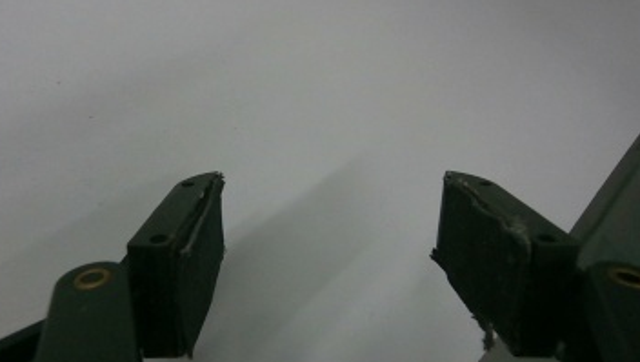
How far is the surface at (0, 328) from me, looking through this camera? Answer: about 0.089 m
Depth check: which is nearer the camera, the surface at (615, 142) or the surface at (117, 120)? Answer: the surface at (117, 120)
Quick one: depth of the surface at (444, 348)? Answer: about 0.133 m
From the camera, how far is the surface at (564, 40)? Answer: about 0.234 m
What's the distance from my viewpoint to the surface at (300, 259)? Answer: about 0.127 m
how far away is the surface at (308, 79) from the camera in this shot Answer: about 0.163 m
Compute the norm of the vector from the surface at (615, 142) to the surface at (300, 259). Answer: about 0.182 m
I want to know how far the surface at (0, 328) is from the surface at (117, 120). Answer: about 0.066 m
